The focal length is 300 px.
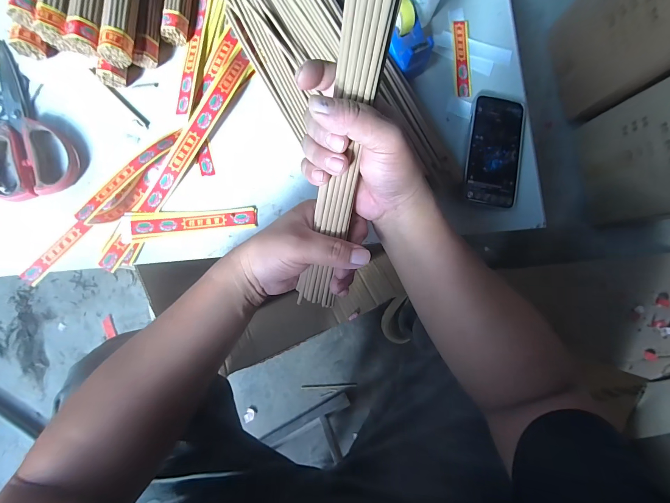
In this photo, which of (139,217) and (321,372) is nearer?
(139,217)

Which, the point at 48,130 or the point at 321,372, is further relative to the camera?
the point at 321,372

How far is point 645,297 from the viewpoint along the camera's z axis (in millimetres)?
892

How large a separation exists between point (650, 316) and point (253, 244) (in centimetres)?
118.3

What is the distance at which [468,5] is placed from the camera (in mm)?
457

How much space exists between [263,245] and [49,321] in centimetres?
82.1

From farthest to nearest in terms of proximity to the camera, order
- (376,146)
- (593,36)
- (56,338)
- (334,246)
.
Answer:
(593,36) > (56,338) > (334,246) > (376,146)

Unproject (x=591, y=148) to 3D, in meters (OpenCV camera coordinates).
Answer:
(0.725, -0.291, 0.857)

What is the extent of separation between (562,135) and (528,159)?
666mm

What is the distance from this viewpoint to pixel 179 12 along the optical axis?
384mm

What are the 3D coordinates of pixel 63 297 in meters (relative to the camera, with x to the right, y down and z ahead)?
(-0.677, 0.115, 0.755)

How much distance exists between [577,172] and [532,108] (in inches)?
9.19

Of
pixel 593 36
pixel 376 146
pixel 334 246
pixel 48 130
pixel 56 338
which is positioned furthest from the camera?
pixel 593 36

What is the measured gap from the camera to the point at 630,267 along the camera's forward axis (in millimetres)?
874

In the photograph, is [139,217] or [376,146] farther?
[139,217]

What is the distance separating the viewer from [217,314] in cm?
27.6

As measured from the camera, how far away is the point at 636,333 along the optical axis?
2.903 feet

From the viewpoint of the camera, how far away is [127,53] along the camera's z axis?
1.168 ft

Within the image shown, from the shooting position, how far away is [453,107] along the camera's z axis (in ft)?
1.43

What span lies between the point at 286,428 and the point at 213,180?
2.162 feet

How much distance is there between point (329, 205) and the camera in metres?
0.26

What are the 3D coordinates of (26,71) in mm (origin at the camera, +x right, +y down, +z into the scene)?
(-388, -226, 380)

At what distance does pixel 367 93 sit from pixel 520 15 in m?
1.11
